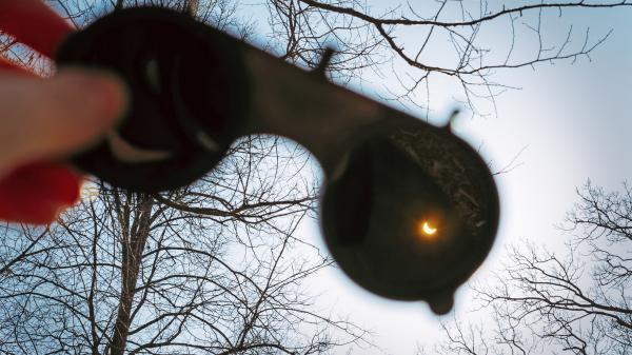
[INFO] distant one of the dark lens located at (410, 215), the point at (13, 109): dark lens located at (410, 215)
[INFO] distant one of the point at (17, 14), the point at (143, 168): point at (17, 14)
[INFO] the eclipse glasses observed depth (inches): 7
[INFO] the dark lens located at (410, 215)–the eclipse glasses located at (356, 140) distance (inches): 1
